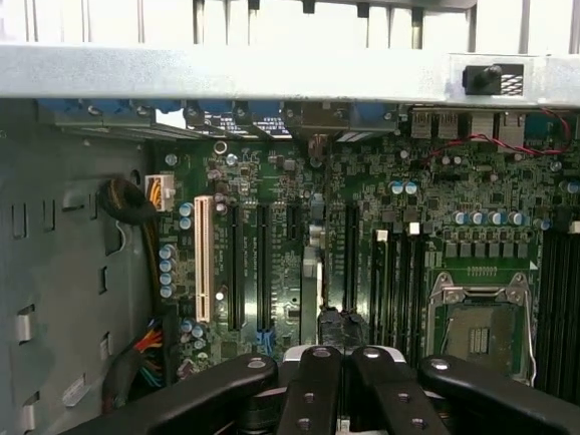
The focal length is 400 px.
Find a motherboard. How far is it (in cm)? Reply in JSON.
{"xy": [411, 230], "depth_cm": 26.2}
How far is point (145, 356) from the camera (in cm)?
24.2
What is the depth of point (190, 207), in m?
0.269
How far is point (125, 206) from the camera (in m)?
0.214
